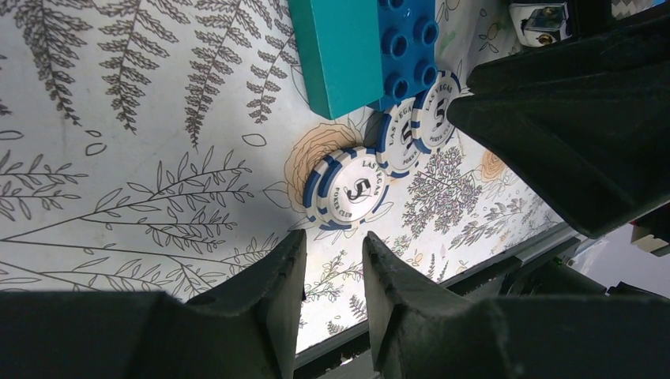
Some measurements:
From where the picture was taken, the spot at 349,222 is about 16 cm away.
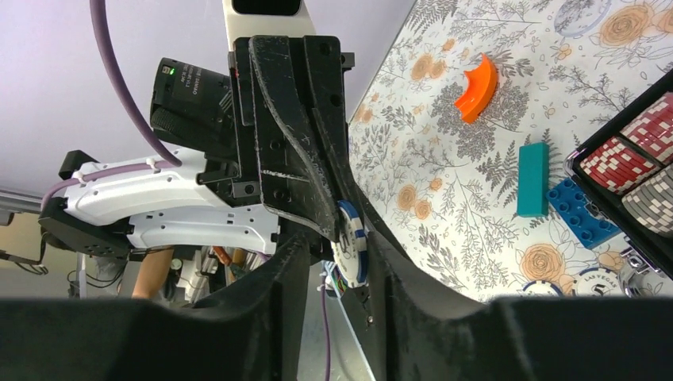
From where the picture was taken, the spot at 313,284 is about 66 cm away.
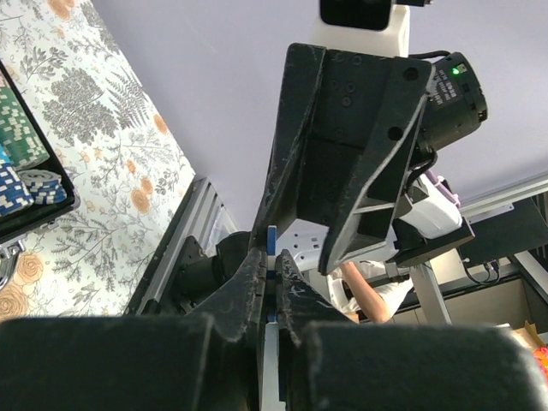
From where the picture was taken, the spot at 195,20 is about 66 cm away.
